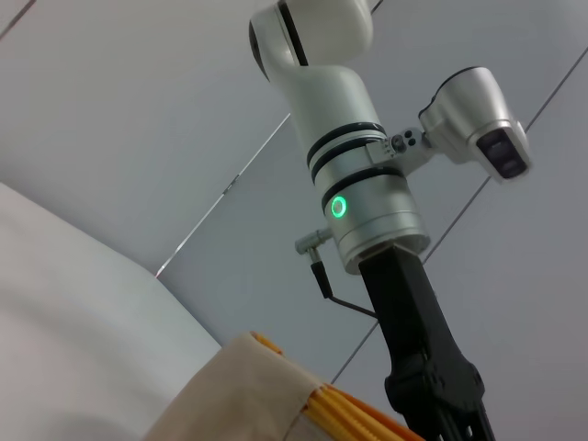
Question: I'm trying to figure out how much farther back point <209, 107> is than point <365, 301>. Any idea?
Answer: ~0.185 metres

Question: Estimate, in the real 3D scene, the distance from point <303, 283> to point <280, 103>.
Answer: ~0.355 metres

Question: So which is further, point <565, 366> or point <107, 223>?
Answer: point <107, 223>

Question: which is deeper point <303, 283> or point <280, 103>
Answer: point <280, 103>

